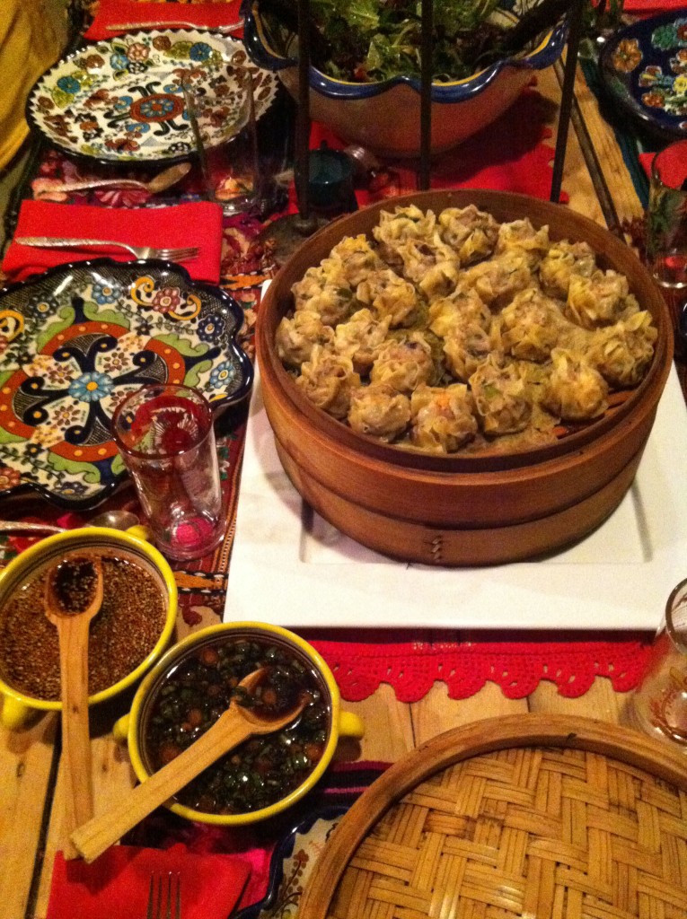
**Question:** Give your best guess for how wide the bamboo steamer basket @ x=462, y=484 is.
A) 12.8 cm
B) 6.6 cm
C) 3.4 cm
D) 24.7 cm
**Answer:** D)

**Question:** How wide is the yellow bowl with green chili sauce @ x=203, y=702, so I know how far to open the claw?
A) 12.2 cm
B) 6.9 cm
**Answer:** A)

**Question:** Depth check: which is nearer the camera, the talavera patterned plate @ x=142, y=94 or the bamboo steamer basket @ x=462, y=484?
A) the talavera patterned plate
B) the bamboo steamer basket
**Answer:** B)

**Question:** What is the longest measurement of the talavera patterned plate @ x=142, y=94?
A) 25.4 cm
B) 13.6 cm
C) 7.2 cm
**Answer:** A)

